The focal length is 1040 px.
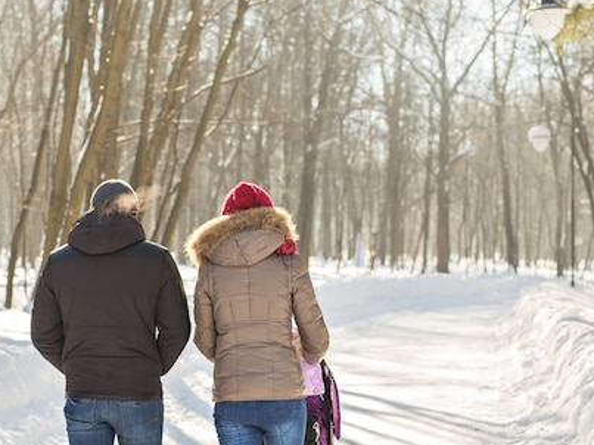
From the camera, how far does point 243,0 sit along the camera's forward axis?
57.7 feet

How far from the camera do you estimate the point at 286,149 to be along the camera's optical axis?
42.4 metres

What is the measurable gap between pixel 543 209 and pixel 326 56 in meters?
47.0

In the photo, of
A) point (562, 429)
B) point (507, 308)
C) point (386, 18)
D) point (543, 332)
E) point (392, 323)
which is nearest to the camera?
point (562, 429)

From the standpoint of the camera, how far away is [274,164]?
56389 millimetres

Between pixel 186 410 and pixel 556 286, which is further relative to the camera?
pixel 556 286

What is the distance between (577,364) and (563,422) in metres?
1.75

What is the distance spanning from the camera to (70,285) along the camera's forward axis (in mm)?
4624

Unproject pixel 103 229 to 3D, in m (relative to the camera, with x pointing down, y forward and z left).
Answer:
(0.03, 4.61, 0.86)

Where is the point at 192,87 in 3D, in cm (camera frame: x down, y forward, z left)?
(-500, 3833, 388)

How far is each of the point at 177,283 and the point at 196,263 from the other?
0.26 m

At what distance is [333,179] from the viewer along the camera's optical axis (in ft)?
184

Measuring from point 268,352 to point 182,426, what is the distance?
5.29 metres

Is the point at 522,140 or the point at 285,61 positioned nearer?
the point at 285,61

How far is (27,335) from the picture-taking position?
39.7ft

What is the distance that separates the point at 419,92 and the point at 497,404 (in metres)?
49.7

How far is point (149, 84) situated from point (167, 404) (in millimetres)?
7282

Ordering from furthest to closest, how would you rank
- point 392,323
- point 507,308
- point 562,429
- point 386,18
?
point 386,18 → point 507,308 → point 392,323 → point 562,429

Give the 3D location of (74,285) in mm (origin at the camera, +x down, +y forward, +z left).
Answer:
(280, 4617, 996)

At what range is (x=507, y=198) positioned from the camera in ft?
144

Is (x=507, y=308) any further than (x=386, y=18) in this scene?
No

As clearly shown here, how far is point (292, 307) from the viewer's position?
4842mm

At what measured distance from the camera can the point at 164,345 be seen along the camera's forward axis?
15.5 feet
